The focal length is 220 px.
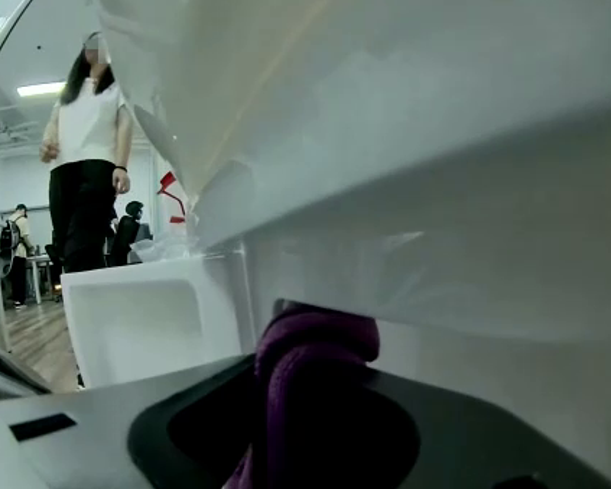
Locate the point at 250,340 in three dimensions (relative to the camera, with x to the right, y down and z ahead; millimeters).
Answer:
(-36, 64, 135)

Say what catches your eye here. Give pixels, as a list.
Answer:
- person (87,178)
- purple cloth (304,368)

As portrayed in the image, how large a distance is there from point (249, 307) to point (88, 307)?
10.40 inches

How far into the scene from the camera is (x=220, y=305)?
138 millimetres

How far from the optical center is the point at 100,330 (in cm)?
21.0

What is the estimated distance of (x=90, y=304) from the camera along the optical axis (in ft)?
0.67

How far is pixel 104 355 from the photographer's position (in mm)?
211

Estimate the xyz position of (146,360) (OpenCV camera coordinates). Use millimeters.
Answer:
(-183, 139, 199)

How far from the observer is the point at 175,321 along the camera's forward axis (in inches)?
7.30

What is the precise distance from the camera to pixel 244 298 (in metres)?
0.14

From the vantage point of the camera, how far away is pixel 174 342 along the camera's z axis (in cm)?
18.8

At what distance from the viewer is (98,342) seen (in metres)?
0.21
